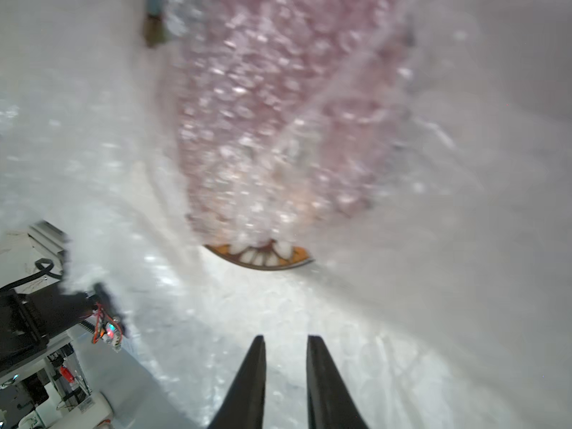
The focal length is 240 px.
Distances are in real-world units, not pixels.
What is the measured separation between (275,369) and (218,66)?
0.624 feet

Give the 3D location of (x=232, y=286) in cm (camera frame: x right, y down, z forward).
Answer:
(-4.0, 5.0, 17.9)

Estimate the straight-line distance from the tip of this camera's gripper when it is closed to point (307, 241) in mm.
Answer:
52

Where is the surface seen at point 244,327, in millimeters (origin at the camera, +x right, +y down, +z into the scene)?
(-32, 81, 186)

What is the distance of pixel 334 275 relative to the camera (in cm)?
13.1

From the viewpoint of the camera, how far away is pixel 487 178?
0.282 feet

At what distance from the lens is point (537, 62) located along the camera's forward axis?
0.072 m

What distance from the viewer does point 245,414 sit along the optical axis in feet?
0.201

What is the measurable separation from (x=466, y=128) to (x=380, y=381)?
12.9cm

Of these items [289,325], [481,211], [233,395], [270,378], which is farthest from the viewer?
[270,378]

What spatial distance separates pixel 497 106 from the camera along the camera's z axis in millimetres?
79

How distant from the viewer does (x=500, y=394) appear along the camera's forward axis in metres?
0.107

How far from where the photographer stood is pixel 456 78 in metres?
0.081

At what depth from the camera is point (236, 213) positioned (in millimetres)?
138

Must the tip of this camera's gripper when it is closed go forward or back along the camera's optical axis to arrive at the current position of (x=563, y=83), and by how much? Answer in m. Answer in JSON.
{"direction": "back", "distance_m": 0.025}

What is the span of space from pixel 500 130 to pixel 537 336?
2.95 inches

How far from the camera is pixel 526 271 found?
3.50 inches

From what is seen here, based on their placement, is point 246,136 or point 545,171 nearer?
point 545,171

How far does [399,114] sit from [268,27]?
0.061m

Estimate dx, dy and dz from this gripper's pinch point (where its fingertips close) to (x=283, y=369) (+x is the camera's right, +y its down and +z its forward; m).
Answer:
(-0.001, 0.057, 0.084)

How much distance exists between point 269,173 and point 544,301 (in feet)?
0.385

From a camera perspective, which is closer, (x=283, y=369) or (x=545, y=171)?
(x=545, y=171)

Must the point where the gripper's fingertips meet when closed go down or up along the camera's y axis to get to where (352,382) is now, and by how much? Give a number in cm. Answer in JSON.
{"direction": "down", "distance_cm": 4.6}

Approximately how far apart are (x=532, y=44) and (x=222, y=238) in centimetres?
15.0

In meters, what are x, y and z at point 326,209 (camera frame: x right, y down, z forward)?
(0.019, -0.002, 0.117)

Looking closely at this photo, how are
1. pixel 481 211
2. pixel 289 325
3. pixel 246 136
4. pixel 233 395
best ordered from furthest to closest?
pixel 289 325 → pixel 246 136 → pixel 481 211 → pixel 233 395
